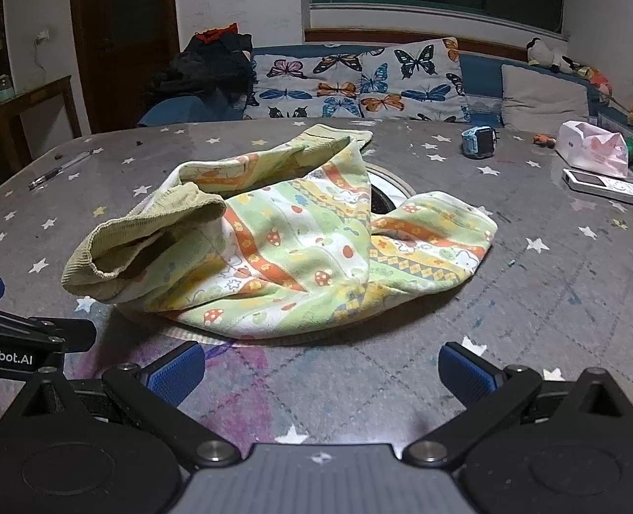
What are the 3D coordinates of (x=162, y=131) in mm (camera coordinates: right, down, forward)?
(-300, -244, 632)

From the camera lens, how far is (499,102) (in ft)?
5.940

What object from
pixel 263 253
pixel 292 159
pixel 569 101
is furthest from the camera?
pixel 569 101

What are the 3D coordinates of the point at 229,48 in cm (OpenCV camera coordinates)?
(-48.5, -115.2, 172.9)

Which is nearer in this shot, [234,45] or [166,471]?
[166,471]

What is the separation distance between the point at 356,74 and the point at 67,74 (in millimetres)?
2176

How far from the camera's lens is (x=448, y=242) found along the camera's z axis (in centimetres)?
29.1

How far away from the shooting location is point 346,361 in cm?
20.9

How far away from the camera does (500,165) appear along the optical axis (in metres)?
0.448

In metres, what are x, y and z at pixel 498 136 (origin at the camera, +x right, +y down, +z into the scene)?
(0.319, -0.211, 0.556)

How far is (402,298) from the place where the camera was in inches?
8.42

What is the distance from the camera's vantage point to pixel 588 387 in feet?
0.215

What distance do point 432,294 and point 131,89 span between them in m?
2.689

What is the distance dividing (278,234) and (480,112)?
6.682 ft

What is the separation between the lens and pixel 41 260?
0.302m

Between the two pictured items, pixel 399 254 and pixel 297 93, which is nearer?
pixel 399 254

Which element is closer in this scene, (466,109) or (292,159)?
(292,159)

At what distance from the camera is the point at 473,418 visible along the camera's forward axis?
0.212 ft

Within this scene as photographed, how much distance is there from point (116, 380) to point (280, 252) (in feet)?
0.653

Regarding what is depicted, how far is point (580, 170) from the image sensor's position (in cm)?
45.4

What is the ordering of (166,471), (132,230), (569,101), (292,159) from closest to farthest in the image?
(166,471) < (132,230) < (292,159) < (569,101)

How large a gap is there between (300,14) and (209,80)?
2.669 ft

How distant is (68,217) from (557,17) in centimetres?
348.0
